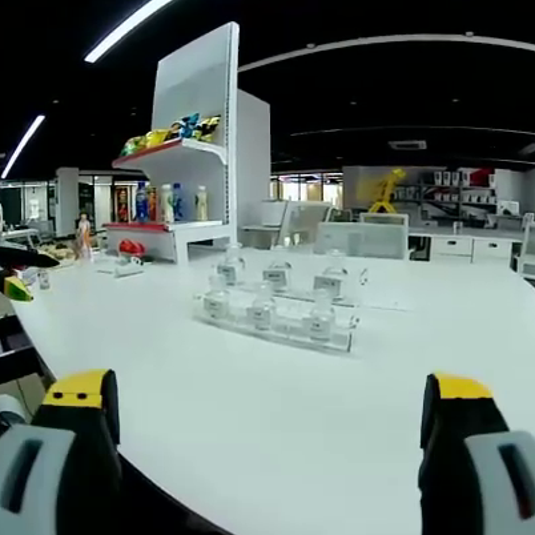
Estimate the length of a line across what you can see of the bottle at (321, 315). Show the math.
Actual size ≈ 8.8 cm
Edge pixels: (321, 290), (321, 341)
Apparent size = 341 − 290 = 51 px
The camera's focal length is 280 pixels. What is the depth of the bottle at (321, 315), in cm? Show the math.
Distance = focal length × actual size / apparent size = 280 × 8.8 / 51 = 48.3 cm
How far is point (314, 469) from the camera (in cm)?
20.1
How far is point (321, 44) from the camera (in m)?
2.432
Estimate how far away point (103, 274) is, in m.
0.949
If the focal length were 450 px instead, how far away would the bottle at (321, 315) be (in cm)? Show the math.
Distance = focal length × actual size / apparent size = 450 × 8.8 / 51 = 77.6 cm
